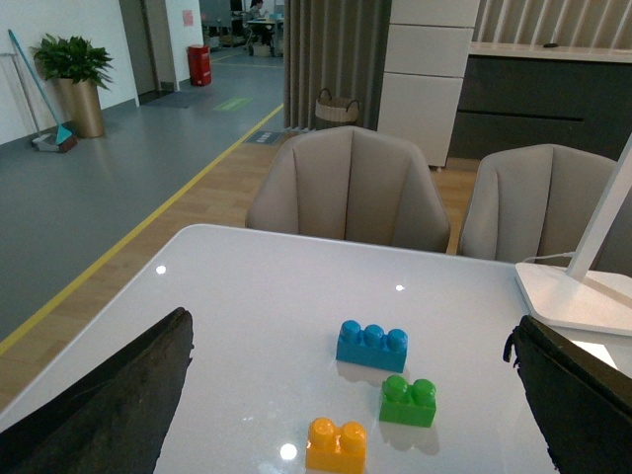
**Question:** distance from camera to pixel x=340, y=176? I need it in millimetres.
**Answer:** 908 millimeters

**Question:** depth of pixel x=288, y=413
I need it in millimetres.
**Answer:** 485 millimeters

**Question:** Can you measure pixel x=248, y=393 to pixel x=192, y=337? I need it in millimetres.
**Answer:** 443 millimeters

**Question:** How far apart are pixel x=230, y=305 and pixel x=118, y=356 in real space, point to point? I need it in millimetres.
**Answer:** 601 millimeters

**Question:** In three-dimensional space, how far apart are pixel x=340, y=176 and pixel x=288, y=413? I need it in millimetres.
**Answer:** 564 millimeters

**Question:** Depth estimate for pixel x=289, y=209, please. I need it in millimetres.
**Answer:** 925 millimeters

